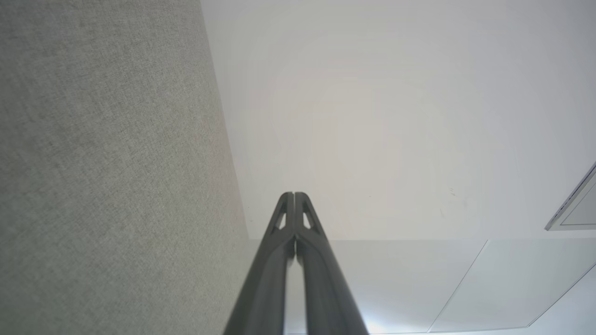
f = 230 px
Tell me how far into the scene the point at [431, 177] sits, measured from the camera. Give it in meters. 0.596 m
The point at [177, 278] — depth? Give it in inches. 9.5 in
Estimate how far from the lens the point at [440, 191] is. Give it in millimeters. 617 mm
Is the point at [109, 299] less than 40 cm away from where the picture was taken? yes
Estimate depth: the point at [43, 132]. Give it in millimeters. 117 mm
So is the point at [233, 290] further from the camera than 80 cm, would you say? no
